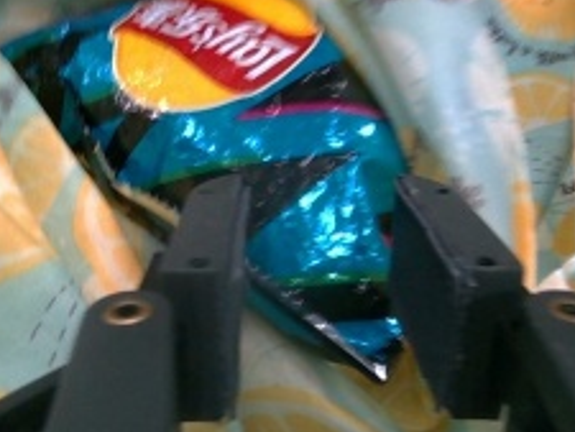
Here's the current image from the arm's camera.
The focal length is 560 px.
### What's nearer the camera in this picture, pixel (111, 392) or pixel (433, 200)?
pixel (111, 392)

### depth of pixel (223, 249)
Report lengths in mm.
~79 mm

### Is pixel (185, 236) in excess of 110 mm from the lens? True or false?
false

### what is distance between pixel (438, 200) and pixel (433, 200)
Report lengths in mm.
~1 mm

